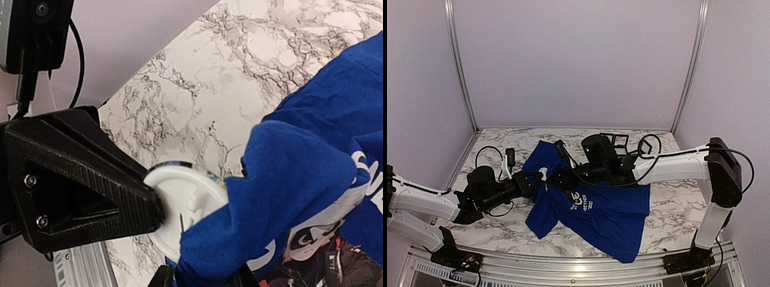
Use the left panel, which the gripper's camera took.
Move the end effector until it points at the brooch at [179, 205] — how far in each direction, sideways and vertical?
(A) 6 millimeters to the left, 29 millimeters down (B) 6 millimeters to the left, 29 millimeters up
(B)
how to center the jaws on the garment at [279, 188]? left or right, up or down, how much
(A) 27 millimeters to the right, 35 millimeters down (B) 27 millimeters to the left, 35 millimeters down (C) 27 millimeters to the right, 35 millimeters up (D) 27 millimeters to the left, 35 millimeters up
(C)
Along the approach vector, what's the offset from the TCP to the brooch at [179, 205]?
9 millimeters
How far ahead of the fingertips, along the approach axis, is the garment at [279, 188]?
8 millimeters
